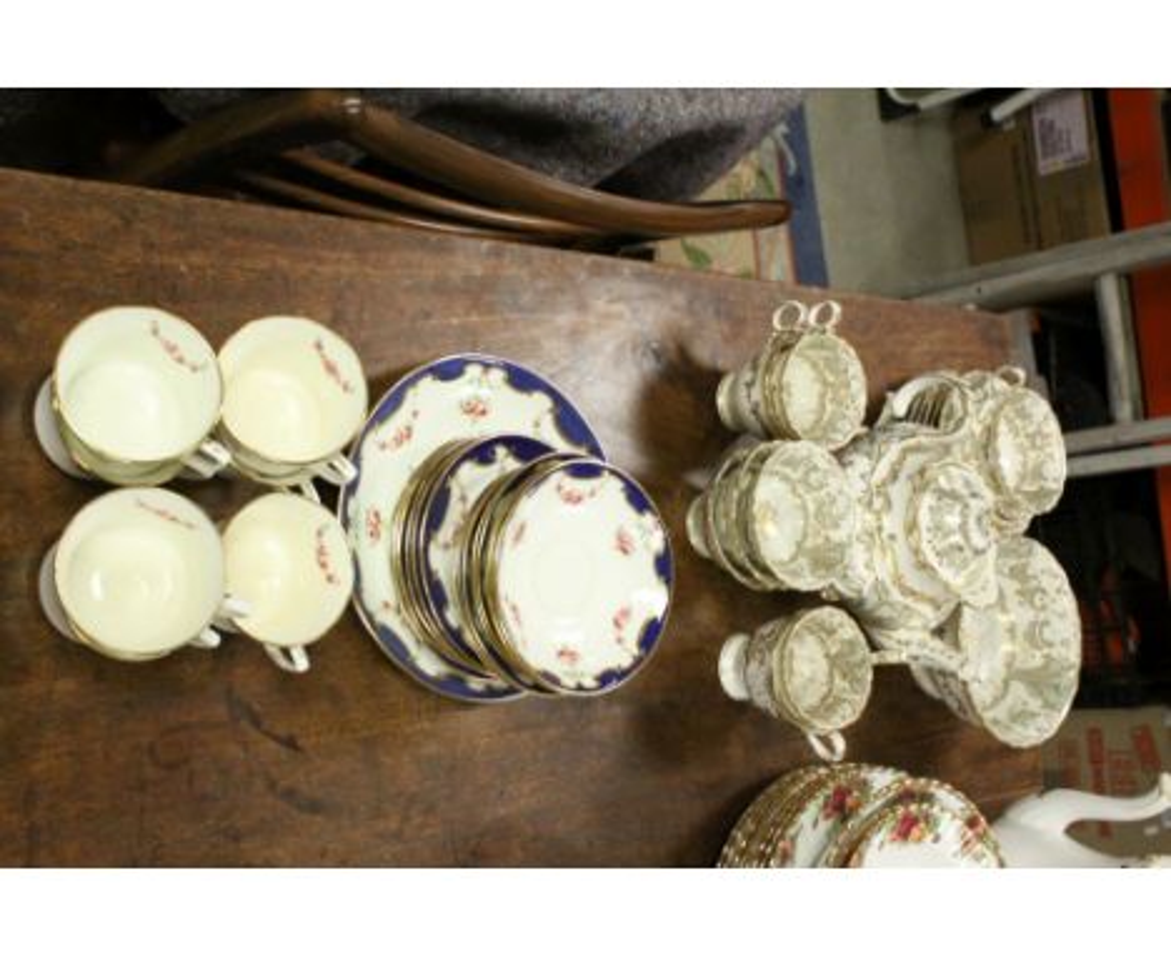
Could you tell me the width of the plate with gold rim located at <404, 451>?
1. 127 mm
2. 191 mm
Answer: 2.
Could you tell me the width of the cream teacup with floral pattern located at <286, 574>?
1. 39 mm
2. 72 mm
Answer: 2.
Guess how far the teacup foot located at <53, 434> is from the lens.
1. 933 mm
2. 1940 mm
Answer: 1.
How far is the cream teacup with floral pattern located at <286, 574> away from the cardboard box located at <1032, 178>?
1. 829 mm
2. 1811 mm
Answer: 2.
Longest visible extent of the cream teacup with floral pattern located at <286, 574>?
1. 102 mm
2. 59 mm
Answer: 1.
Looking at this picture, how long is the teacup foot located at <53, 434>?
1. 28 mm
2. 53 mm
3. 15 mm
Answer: 2.
